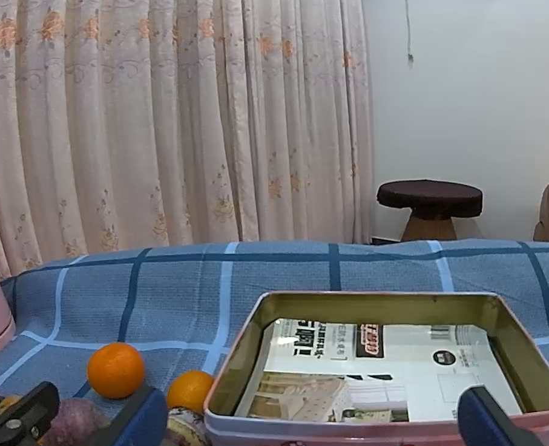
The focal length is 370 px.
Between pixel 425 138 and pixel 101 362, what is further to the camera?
pixel 425 138

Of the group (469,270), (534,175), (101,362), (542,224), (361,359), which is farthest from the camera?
(534,175)

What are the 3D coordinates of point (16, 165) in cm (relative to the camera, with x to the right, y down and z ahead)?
(-71.8, -19.3, 84.6)

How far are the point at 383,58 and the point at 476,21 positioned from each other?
0.72 m

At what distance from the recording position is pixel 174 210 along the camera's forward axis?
1.36 metres

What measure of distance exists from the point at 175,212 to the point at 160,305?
1047 mm

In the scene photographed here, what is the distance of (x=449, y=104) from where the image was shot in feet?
7.23

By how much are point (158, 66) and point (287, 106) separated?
784mm

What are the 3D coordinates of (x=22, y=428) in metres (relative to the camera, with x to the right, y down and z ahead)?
(-0.099, 0.071, 0.100)

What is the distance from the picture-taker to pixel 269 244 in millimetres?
384

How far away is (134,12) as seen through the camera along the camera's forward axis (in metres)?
1.09

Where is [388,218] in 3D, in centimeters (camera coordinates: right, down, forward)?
(82.1, -4.4, 261.2)

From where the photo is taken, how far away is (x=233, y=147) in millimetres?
1553

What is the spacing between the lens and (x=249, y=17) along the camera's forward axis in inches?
58.69

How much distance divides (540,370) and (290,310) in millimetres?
205

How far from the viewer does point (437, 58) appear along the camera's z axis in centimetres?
215.6

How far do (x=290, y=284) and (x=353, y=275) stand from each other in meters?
0.06

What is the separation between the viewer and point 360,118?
235.9cm

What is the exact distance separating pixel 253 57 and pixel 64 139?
92.5 centimetres

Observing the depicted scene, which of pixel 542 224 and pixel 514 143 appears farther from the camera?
pixel 514 143

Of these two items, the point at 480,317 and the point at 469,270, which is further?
the point at 469,270

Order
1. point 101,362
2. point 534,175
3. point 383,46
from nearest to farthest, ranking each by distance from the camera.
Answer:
point 101,362 → point 534,175 → point 383,46

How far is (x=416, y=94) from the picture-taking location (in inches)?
91.19
